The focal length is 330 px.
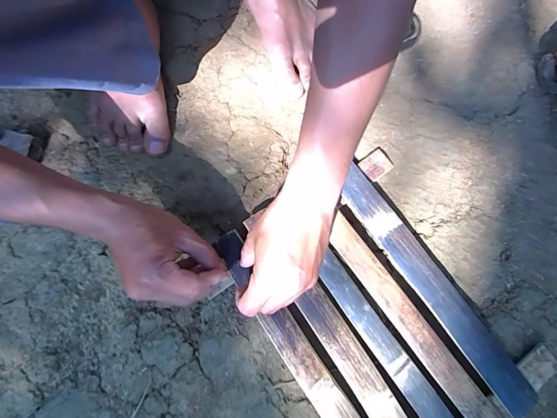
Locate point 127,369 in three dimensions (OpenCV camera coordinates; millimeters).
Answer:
(-181, 193, 420)

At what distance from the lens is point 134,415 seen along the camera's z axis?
406 mm

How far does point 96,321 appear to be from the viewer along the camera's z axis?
435 millimetres

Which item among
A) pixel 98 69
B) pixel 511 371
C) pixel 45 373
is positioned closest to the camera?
pixel 98 69

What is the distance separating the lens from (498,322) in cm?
39.2

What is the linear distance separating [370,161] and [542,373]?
0.313 meters

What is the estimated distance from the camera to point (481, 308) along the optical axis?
0.396 metres

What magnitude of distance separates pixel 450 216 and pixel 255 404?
0.333 metres

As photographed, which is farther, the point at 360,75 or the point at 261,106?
the point at 261,106

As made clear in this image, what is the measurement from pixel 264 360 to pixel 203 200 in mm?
214

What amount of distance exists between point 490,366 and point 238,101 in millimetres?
451

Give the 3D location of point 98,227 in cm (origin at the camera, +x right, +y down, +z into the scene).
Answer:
(-17.5, 1.7, 33.3)

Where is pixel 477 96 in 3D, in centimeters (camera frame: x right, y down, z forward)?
(28.7, -16.2, 44.4)

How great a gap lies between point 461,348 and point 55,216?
440mm

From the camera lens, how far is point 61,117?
0.479 m

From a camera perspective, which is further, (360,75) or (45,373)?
(45,373)

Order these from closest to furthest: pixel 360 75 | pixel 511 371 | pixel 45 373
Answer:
1. pixel 360 75
2. pixel 511 371
3. pixel 45 373

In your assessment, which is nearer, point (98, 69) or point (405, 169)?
point (98, 69)

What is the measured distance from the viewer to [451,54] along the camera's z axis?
18.25 inches

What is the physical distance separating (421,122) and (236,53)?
11.05 inches

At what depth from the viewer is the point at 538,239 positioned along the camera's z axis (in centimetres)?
41.2

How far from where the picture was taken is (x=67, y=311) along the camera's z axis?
1.421 ft

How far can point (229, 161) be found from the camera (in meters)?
0.446
